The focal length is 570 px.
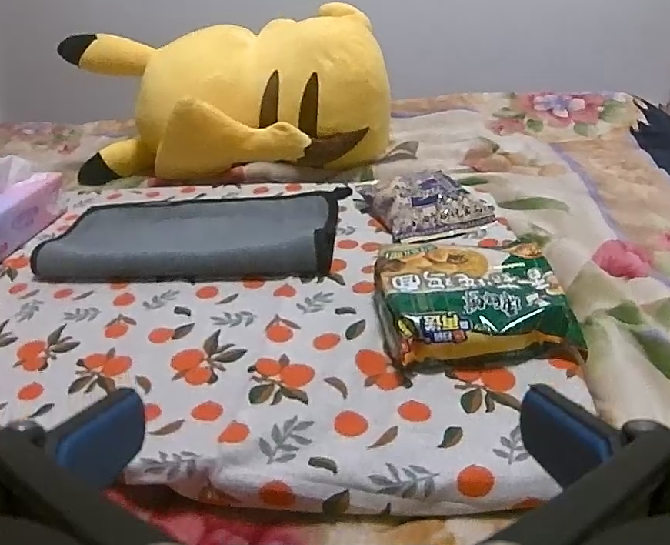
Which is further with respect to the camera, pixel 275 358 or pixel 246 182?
pixel 246 182

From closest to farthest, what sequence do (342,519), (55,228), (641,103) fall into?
(342,519) → (55,228) → (641,103)

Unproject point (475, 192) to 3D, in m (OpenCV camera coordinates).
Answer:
(0.175, -0.100, 0.691)

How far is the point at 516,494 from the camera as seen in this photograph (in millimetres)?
295

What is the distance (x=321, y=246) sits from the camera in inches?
20.26

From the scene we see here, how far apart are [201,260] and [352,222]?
0.601 ft

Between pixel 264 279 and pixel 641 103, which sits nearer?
pixel 264 279

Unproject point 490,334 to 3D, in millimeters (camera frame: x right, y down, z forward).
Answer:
(106, 43, 379)

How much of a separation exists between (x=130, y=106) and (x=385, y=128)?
1418 mm

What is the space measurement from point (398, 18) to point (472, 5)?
250 millimetres

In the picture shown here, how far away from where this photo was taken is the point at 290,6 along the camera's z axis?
1721mm

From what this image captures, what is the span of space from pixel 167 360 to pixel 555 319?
28.5 centimetres

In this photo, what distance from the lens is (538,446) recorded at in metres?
0.117

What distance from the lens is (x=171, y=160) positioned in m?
0.766

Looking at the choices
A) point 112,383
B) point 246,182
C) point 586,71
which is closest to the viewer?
point 112,383

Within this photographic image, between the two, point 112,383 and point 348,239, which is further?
point 348,239

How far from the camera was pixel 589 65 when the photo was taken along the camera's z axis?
1.716 meters

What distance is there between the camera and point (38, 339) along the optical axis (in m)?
0.435

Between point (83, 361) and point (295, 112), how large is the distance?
48.9 centimetres

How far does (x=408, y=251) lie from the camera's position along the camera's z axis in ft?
1.507

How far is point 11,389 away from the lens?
37.7 cm

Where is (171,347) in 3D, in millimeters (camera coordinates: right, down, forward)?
(-126, 58, 427)
